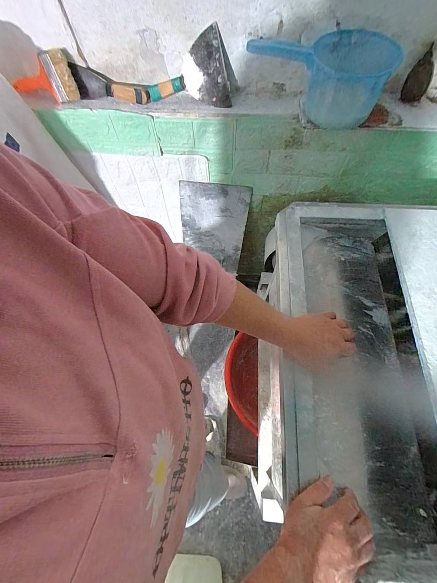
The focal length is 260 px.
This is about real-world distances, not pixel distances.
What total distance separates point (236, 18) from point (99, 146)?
1.426ft

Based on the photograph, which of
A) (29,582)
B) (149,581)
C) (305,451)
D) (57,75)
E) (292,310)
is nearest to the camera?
(29,582)

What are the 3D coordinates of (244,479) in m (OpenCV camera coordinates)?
(0.111, 0.810, 1.102)

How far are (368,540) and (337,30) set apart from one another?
2.850 feet

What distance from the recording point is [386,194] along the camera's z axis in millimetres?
787

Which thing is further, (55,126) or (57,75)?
(55,126)

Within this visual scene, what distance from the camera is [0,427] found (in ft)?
0.460

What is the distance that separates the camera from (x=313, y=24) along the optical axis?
502 millimetres

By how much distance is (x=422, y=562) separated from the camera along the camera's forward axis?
370 mm

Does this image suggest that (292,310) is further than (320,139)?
No

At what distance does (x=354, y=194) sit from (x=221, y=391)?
39.95 inches

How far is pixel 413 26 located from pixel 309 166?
30.1 cm

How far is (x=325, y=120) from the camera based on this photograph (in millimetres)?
553

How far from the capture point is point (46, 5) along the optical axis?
1.598 ft

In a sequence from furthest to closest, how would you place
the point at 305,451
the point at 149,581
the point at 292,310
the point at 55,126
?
the point at 55,126, the point at 292,310, the point at 305,451, the point at 149,581

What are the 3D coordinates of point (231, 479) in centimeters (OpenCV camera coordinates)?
(5.4, 80.0, 108.8)

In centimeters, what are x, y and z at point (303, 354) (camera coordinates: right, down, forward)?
(13.6, 10.0, 40.6)

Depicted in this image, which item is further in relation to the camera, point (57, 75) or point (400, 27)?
point (57, 75)

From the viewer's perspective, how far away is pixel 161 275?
0.922 ft

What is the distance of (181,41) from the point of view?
1.715 ft

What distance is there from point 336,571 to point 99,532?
0.312 metres

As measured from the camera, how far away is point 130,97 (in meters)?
0.601

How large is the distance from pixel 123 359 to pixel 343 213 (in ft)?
1.840
